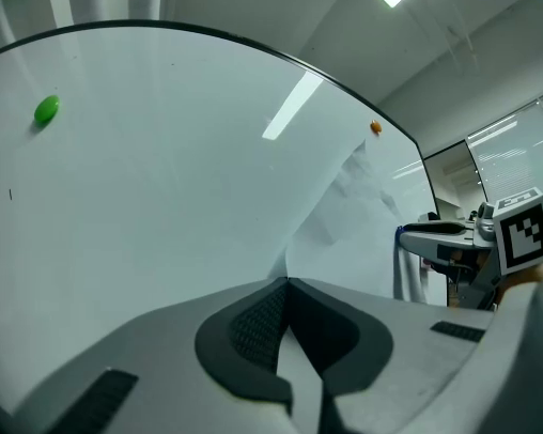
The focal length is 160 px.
Report the depth value at the spot at pixel 367,96.
[A] 1.773 meters
[B] 1.005 meters

A

Report the depth value at the spot at pixel 190,180.
[A] 0.056 meters
[B] 0.113 meters

B

Report the depth value at the spot at pixel 432,215.
[A] 0.155 meters
[B] 0.550 meters
[C] 0.361 meters
[D] 0.237 meters

D

Report the depth value at the spot at pixel 376,125.
[A] 0.426 meters
[B] 0.244 meters

B

